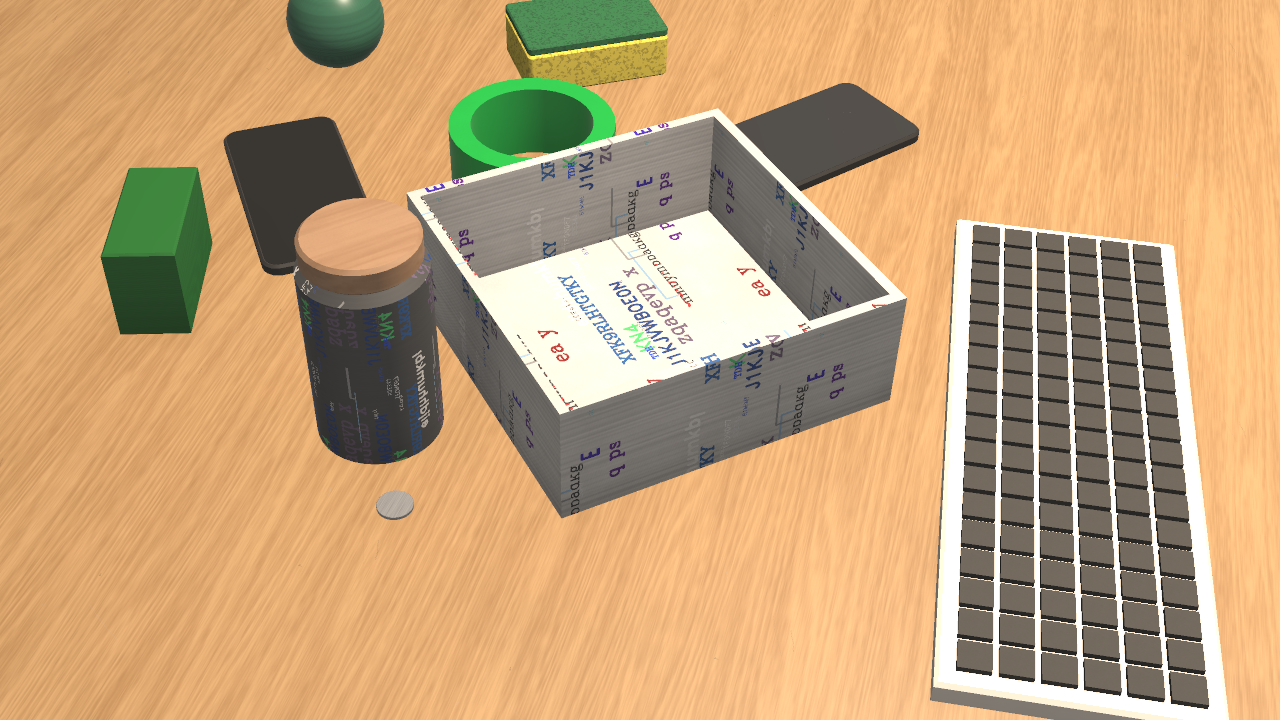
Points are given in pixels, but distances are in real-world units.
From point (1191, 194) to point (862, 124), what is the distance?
21.6 centimetres

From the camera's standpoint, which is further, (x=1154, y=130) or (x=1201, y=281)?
(x=1154, y=130)

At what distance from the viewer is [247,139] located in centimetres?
104.2

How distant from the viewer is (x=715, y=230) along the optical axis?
38.89 inches

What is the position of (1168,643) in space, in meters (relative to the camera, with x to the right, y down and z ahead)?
(0.242, 0.130, 0.736)

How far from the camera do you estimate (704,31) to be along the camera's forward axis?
3.849ft

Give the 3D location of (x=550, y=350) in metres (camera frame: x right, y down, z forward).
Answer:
(-0.050, -0.005, 0.901)

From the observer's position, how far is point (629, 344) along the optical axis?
2.973 ft

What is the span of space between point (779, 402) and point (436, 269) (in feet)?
0.668

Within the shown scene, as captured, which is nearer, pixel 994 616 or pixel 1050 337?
pixel 994 616

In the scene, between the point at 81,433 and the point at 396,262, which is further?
the point at 81,433

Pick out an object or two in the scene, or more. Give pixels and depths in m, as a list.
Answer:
- phone [288, 181]: 1.008 m
- block [157, 251]: 0.872 m

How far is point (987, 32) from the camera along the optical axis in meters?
1.180

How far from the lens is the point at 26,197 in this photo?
3.293 ft

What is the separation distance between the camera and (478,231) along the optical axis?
0.926 m

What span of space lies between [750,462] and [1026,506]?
0.142m

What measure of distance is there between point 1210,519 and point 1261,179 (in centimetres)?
32.3

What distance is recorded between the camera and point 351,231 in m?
0.771
